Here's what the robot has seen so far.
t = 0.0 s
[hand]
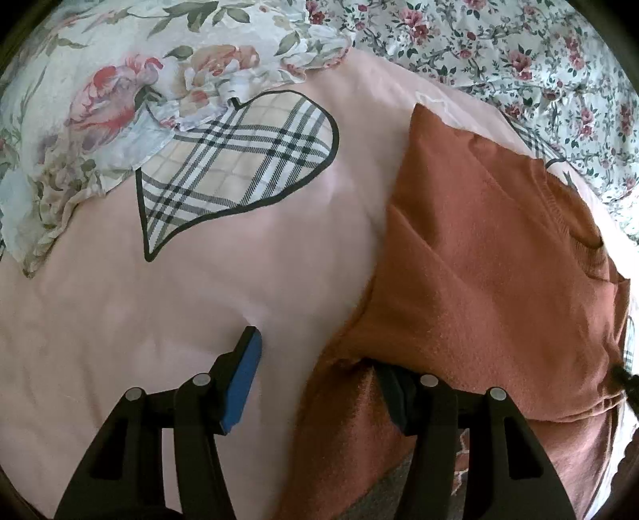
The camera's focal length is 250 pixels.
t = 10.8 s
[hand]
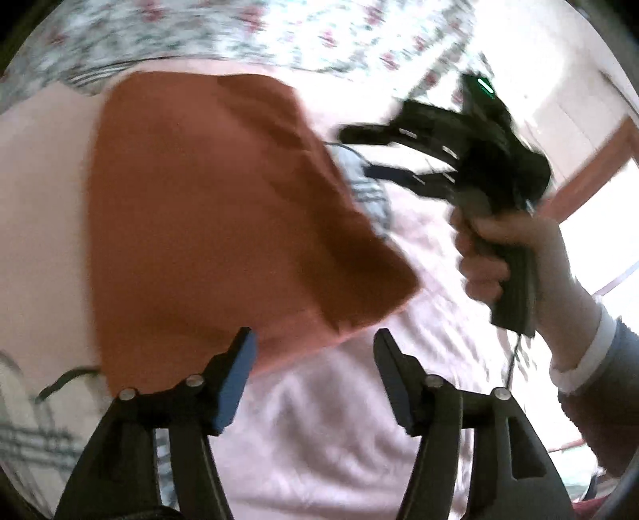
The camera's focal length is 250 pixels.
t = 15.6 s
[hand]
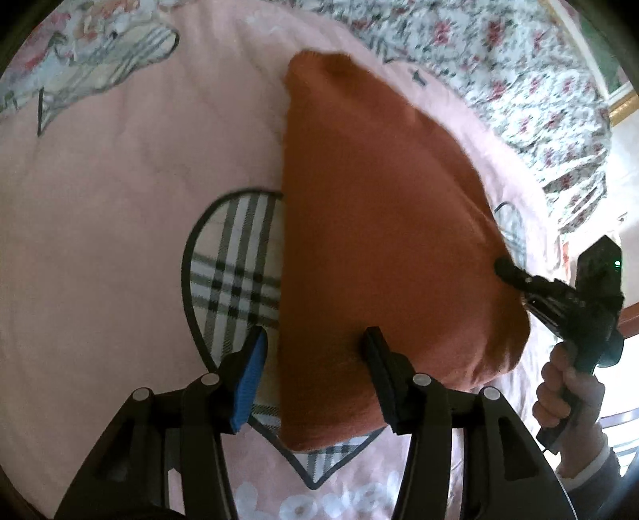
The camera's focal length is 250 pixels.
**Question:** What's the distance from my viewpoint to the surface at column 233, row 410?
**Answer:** It's roughly 0.068 m from the lens.

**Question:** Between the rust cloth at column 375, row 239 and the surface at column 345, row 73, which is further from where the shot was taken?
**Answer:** That's the surface at column 345, row 73.

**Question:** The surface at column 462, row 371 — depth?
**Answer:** It's roughly 0.156 m from the lens.

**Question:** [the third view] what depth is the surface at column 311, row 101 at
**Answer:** Close to 0.156 m.

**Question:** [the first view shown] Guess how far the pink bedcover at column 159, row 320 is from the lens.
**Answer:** 0.120 m from the camera.

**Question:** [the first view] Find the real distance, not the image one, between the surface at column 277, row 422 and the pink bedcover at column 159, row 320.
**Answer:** About 0.086 m, straight-line.

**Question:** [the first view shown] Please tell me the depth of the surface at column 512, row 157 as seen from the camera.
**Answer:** It's roughly 0.176 m from the lens.

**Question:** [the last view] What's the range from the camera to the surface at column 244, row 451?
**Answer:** Its depth is about 0.111 m.

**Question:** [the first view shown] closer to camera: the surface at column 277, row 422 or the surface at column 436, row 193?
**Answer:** It looks like the surface at column 277, row 422 is nearer.

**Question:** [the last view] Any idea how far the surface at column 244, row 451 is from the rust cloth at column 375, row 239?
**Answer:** approx 0.150 m

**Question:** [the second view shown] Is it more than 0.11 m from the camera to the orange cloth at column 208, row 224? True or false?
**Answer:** True

